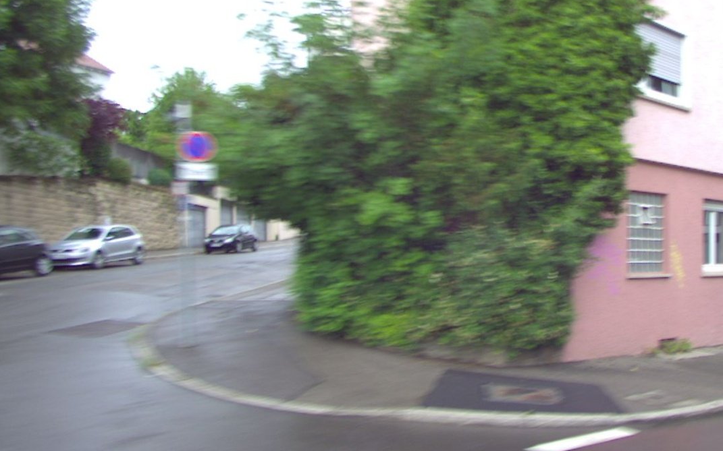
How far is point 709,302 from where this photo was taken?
12827 millimetres

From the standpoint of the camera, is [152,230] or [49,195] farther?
[152,230]

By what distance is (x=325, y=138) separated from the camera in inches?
449

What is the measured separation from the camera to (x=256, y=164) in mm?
10806

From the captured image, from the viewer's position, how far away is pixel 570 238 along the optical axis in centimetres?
969

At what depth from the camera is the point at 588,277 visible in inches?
420

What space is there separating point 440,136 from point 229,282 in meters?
9.68

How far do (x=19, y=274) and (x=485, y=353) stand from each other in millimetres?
16799

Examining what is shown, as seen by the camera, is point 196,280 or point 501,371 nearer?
point 501,371

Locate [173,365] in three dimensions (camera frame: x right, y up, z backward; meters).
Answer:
(-2.39, -1.75, -8.87)

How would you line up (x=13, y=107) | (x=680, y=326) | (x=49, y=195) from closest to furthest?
(x=680, y=326), (x=13, y=107), (x=49, y=195)

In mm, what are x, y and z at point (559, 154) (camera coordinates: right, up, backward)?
(2982, 1046, -9893)

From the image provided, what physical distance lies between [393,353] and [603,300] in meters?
3.86

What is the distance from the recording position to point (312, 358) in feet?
30.1

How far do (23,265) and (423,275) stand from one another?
13.4m

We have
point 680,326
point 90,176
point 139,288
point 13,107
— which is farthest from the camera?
point 90,176

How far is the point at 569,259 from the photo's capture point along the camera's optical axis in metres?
9.19

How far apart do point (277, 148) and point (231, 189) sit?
375cm

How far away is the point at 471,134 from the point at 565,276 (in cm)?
275

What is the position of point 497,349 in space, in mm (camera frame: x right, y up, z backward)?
(1955, -1703, -9334)

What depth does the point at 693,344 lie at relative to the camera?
469 inches

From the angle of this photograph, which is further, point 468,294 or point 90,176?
point 90,176

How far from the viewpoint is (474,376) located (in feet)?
27.7
